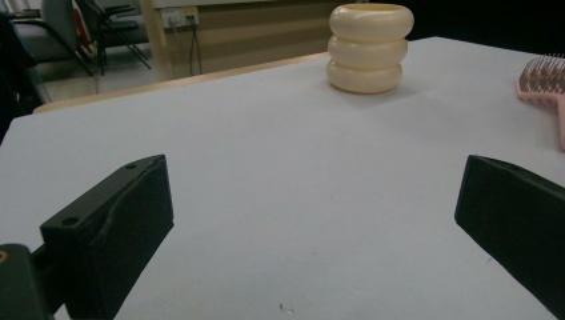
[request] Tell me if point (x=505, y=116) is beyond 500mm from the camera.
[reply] No
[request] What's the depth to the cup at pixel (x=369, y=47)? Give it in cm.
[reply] Approximately 34.8cm
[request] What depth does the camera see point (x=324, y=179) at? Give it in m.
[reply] Approximately 0.233m
